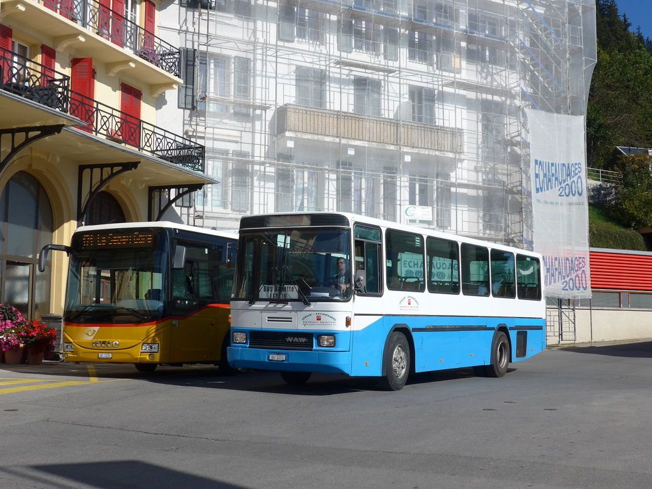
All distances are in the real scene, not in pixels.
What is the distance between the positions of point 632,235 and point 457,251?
44.9 m

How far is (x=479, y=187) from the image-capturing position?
3338cm

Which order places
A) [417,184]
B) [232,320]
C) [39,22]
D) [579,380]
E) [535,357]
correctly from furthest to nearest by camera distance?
[417,184]
[535,357]
[39,22]
[579,380]
[232,320]

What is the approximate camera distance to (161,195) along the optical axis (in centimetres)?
2653

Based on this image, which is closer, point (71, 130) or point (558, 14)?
point (71, 130)

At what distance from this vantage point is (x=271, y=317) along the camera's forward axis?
43.0 feet

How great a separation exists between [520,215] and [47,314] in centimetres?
1991

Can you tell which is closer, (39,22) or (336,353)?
(336,353)

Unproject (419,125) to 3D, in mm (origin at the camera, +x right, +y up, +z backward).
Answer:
(3605, 4585, -31881)

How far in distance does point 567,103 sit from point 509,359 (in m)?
20.5

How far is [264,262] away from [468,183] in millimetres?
20937

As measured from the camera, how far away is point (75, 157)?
22551mm

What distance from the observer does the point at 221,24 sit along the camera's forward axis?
29175mm

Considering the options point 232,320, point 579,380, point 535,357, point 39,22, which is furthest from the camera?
point 535,357

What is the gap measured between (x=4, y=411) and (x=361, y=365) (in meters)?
5.20

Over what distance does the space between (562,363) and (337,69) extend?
46.6 feet

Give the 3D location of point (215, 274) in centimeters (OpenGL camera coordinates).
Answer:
(-225, -61, -1687)

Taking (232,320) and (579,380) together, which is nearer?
(232,320)

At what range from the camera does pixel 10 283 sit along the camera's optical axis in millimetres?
21253

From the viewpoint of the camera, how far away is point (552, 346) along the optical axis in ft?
110

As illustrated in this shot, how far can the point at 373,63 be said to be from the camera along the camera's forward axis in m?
31.5

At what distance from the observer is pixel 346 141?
30453mm

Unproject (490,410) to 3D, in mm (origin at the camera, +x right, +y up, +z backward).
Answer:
(2212, -2233, -11196)
